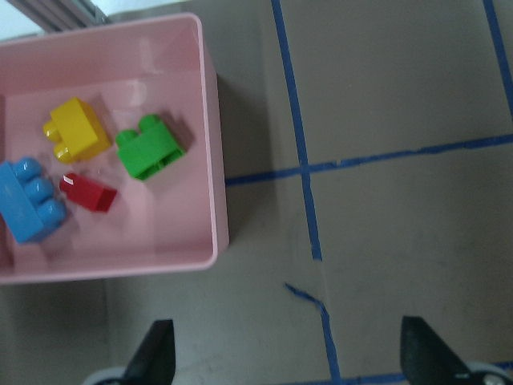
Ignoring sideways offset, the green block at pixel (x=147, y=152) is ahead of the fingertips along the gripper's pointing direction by 10.4 inches.
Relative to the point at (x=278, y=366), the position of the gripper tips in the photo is higher.
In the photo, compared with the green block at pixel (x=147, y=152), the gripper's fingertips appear lower.
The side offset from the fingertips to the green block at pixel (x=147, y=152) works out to 5.4 inches left.
